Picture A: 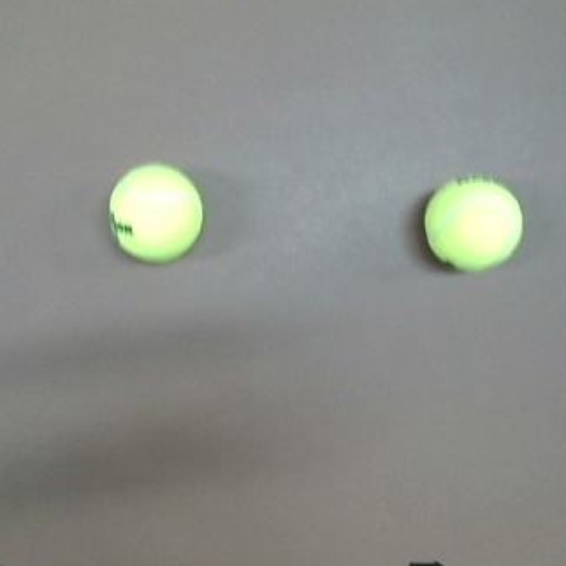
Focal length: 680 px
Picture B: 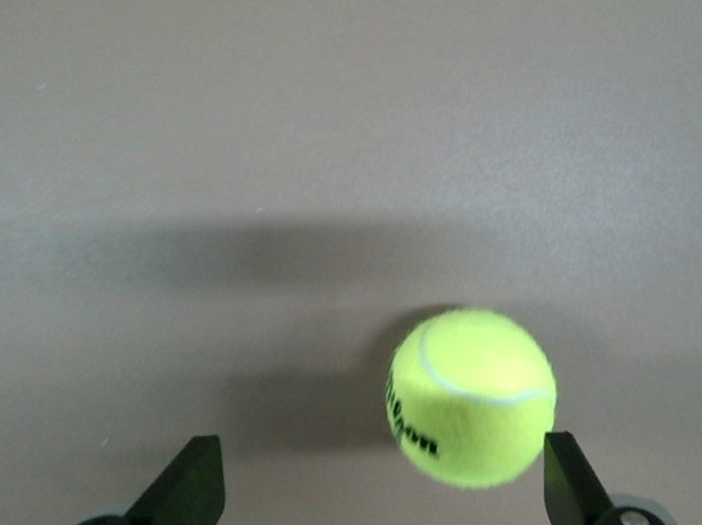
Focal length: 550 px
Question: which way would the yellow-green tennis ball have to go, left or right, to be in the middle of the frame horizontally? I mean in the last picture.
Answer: left

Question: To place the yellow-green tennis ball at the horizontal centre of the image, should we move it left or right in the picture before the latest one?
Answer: right

